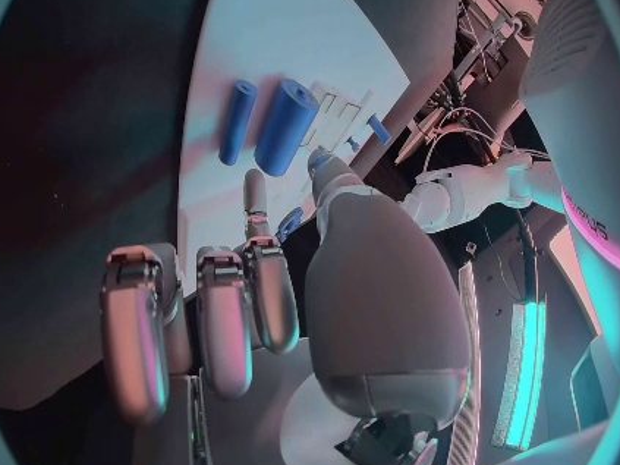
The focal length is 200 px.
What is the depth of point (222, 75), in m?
0.10
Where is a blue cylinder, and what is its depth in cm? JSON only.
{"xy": [293, 109], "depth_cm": 12.3}
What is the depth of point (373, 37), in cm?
15.1
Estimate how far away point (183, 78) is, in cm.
8.5
